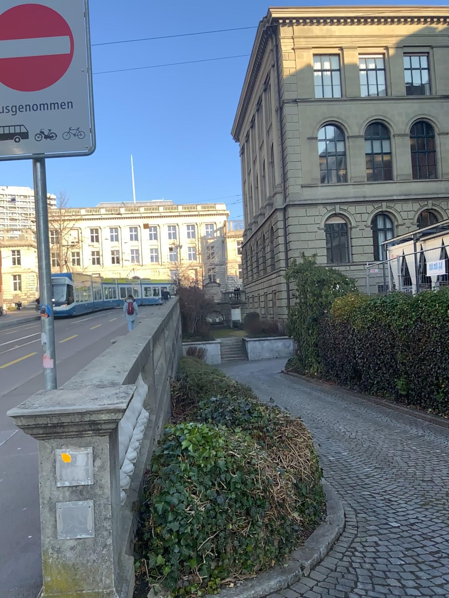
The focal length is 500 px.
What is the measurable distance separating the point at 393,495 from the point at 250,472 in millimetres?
2417

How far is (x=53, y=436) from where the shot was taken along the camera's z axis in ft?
7.59

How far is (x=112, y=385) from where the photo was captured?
2664 millimetres

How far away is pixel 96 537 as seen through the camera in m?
2.32

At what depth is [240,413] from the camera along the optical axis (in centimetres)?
462

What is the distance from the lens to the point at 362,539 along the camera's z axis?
12.7 feet

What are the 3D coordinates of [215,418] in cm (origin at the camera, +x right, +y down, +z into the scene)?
(-8, 117, 463)

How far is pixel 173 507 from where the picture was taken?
2.81 meters

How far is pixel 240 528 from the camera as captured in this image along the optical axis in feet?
9.80

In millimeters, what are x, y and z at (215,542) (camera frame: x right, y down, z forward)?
(-48, 1439, 2875)

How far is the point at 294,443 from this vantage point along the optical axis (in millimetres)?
4324

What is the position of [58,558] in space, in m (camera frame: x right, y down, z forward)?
(-0.77, 1.24, 2.32)

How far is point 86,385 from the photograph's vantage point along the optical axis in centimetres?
268

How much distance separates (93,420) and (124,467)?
0.42 meters

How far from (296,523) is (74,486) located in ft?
6.34
